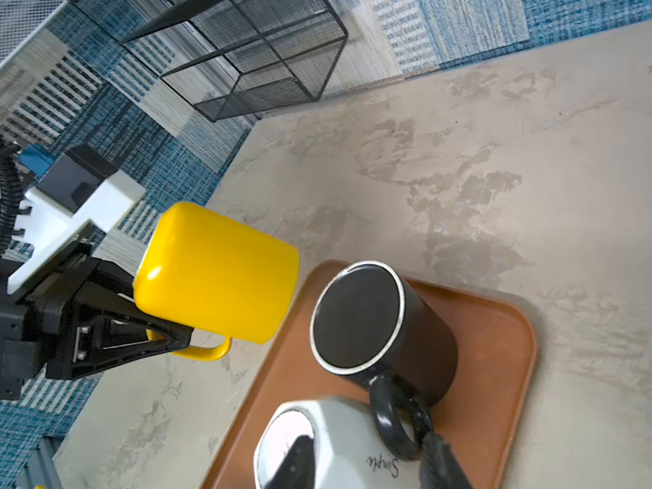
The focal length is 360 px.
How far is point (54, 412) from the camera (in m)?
0.661
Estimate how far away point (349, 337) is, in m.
0.245
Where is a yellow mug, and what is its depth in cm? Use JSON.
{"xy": [218, 276], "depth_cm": 24.6}
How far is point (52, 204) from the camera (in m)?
0.221
